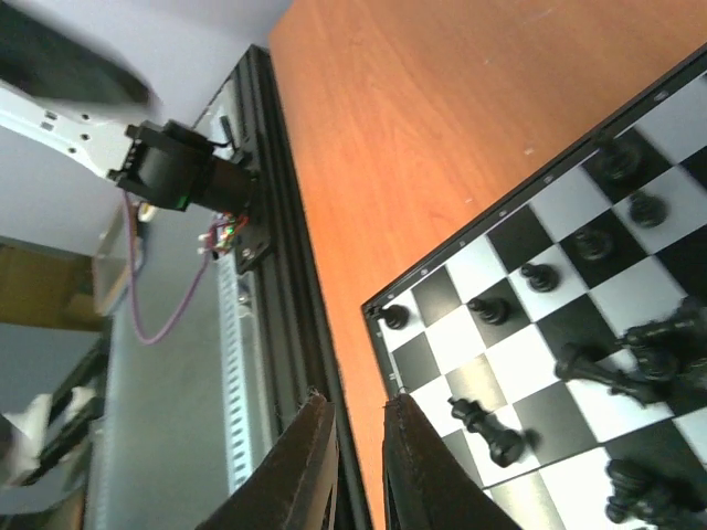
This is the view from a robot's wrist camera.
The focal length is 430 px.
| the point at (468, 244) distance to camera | 0.27 meters |
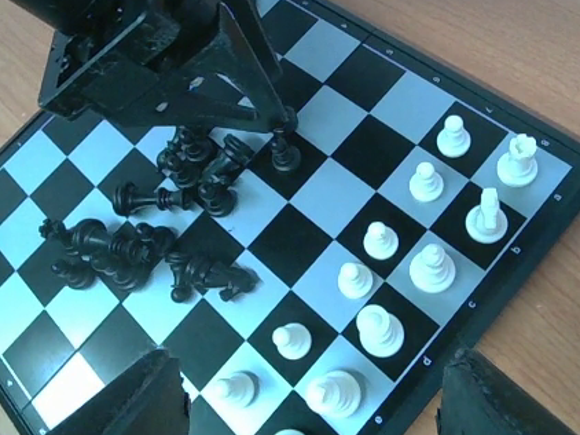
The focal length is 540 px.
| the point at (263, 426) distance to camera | 0.24 meters |
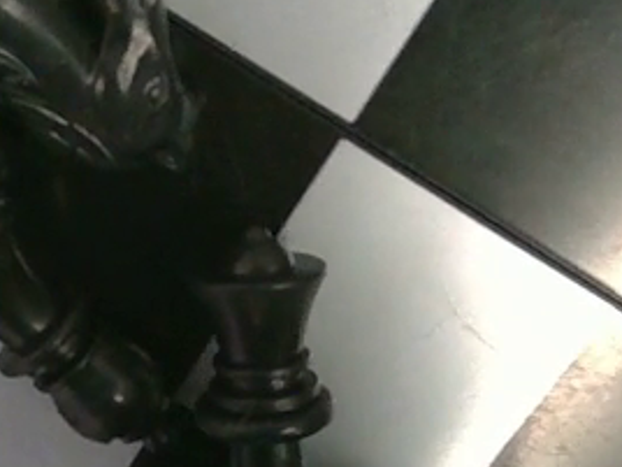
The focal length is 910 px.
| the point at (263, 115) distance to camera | 0.08 meters |
